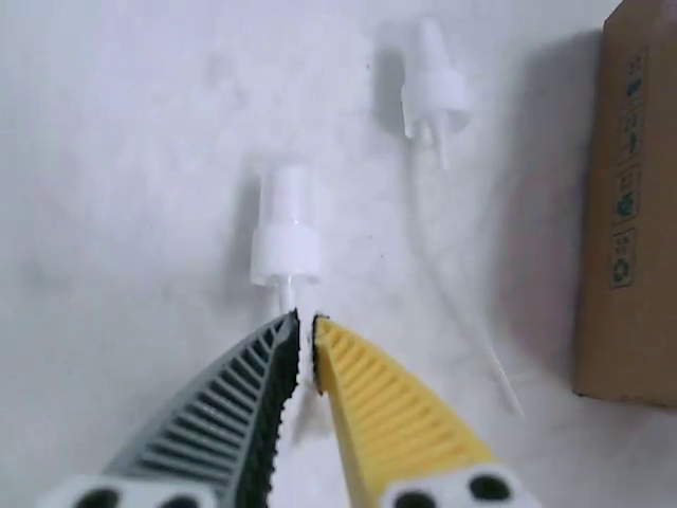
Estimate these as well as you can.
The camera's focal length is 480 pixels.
the surface at <240, 116> camera distance - 18 cm.
the surface at <543, 425> camera distance - 16 cm.
the surface at <25, 211> camera distance - 16 cm.
the surface at <273, 180> camera distance - 16 cm.
the surface at <528, 38> camera distance - 20 cm.
the surface at <528, 185> camera distance - 18 cm.
camera range to the surface at <253, 150> - 17 cm.
